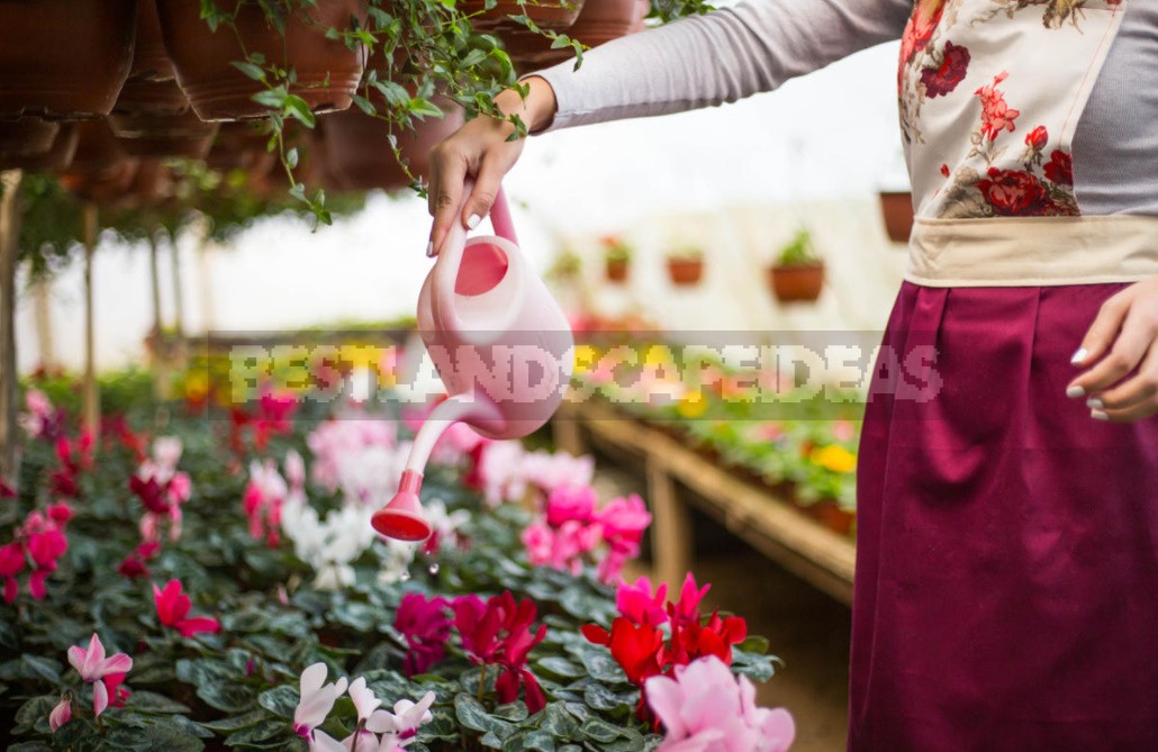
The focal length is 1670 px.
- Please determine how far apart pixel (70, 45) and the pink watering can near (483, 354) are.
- 0.47 m.
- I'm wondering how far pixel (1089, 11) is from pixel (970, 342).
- 0.30 m.
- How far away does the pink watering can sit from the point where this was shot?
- 1.44 m.
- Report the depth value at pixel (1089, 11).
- 1.44 m.
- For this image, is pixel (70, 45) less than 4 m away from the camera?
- Yep.
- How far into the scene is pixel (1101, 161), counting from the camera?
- 1.45 m.
